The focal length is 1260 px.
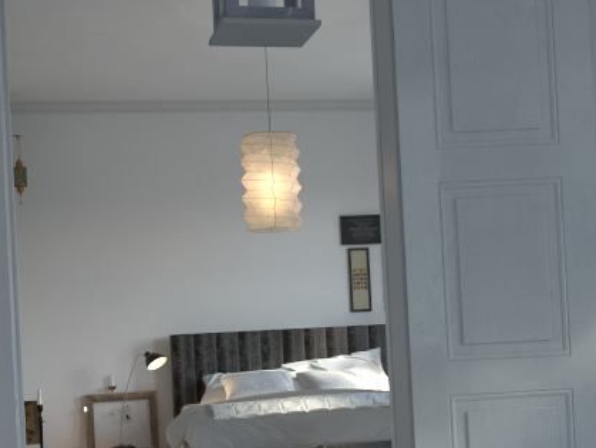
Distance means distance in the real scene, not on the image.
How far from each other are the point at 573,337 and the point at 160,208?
595 cm

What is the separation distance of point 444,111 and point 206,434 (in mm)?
3775

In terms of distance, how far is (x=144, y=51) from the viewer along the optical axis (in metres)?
8.12

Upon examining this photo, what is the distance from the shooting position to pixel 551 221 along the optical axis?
4.23m

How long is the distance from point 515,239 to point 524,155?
0.94 feet

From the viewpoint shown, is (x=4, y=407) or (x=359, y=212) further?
(x=359, y=212)

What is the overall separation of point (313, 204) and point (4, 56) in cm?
565

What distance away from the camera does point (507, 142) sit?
425cm

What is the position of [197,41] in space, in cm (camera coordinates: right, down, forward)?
(-61, -111, 790)

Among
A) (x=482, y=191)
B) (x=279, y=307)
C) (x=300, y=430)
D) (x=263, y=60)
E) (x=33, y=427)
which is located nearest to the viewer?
(x=482, y=191)

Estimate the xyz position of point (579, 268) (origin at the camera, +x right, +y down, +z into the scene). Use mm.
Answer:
(953, 147, 4207)

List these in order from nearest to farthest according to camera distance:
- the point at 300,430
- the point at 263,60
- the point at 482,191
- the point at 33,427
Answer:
the point at 482,191, the point at 300,430, the point at 263,60, the point at 33,427

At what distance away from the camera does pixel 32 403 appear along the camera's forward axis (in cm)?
910

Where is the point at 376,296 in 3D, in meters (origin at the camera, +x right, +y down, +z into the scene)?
(0.62, 0.57, 9.96)

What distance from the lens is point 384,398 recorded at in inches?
305

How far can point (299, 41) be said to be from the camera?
3102 mm

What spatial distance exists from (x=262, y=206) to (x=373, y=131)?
3281mm

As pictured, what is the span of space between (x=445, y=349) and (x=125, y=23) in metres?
3.85

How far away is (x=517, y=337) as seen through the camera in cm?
419

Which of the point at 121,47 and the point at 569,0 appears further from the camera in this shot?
the point at 121,47

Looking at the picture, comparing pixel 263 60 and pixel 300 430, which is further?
pixel 263 60

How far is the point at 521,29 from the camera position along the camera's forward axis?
168 inches

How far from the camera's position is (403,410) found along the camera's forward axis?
4.33 metres
